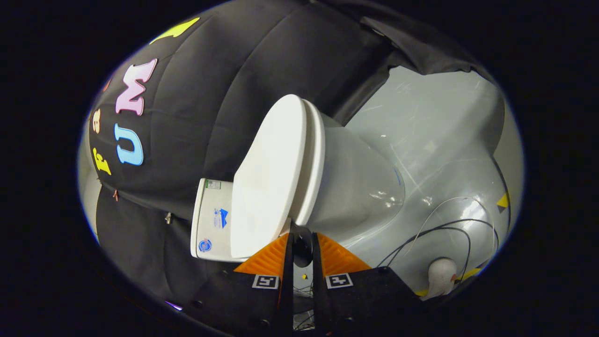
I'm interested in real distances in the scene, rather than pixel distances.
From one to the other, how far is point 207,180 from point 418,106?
0.886 metres

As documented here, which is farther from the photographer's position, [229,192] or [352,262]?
[229,192]

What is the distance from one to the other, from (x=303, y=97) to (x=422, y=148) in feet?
1.710

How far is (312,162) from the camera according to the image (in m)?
0.162

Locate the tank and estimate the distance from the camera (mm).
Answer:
[213, 225], 414 mm

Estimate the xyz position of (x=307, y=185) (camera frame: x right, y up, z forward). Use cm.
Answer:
(0.5, -1.2, 15.9)

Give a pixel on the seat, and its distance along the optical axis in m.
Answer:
(312, 164), 0.161 m

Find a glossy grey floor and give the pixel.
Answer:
[435,130]

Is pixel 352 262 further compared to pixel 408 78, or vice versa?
pixel 408 78

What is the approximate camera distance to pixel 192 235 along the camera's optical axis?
1.167 ft

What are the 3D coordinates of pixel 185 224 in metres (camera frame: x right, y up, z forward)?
(-0.951, -0.462, 0.911)

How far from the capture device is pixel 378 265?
1.257 feet

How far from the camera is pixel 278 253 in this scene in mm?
104

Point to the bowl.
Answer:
(355,187)

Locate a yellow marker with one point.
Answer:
(503,201)

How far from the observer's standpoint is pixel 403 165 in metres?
0.439

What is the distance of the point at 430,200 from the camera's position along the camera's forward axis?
1.095 ft

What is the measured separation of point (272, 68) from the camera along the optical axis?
1.467 ft

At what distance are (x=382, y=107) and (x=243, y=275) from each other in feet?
2.413

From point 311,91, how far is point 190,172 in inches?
31.93

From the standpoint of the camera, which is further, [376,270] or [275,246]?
[275,246]

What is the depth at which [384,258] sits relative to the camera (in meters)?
0.383
